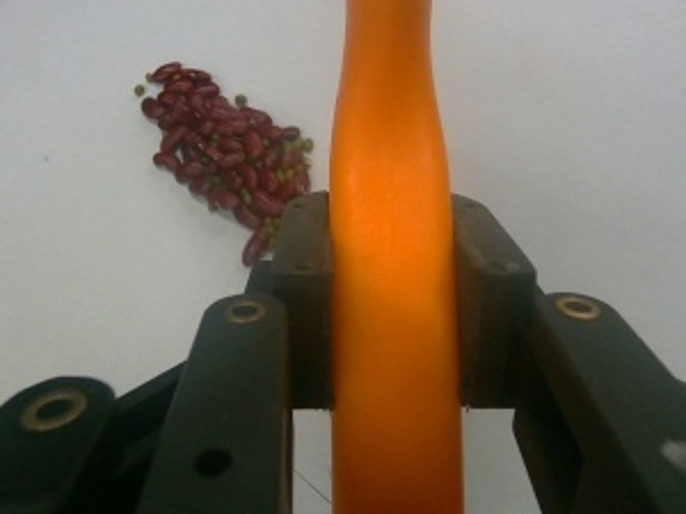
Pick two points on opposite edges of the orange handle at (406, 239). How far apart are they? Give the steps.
Physical size ≈ 1.8 cm
Edges: (332, 240), (451, 239)
Apparent size = √((451 - 332)² + (240 - 239)²) = 119 px
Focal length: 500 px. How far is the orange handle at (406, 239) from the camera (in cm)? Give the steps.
Depth = focal length · physical size / apparent size = 500 · 1.8 / 119 = 7.6 cm
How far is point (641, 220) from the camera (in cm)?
19.8
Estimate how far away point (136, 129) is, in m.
0.243
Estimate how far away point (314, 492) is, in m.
0.174
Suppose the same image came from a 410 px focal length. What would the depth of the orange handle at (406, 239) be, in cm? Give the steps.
Depth = focal length · physical size / apparent size = 410 · 1.8 / 119 = 6.2 cm
